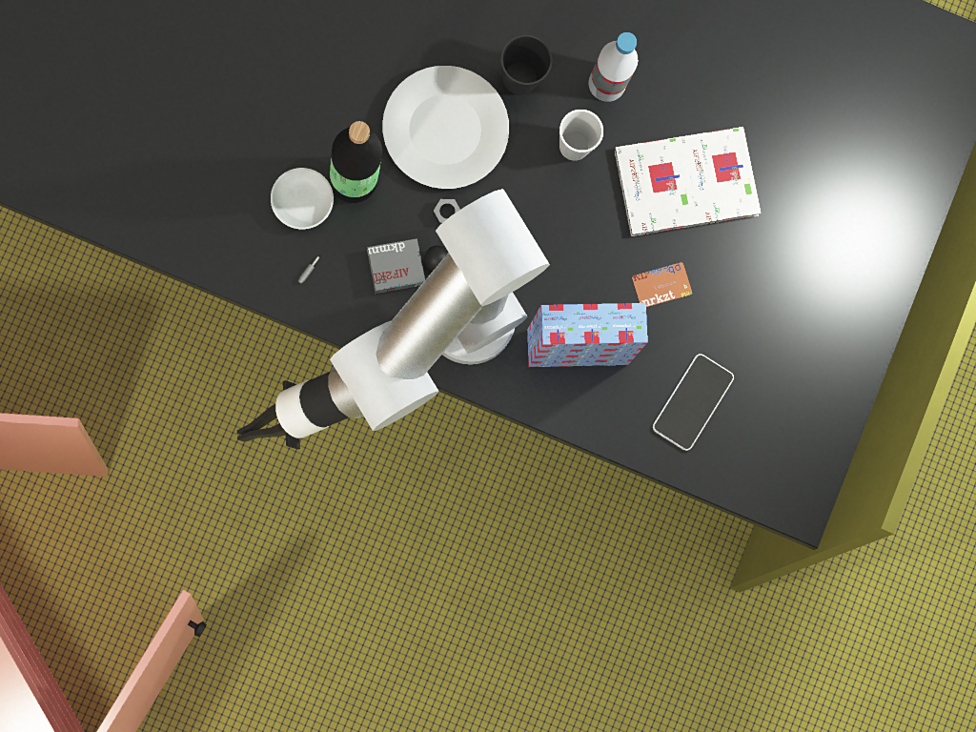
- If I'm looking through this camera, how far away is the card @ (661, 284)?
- 3.89 m
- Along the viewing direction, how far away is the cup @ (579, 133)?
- 3.91 m
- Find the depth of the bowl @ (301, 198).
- 3.86 m
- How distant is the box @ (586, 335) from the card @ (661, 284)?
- 0.28 m
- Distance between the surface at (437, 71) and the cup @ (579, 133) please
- 0.25 m
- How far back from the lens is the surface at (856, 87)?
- 3.97 m
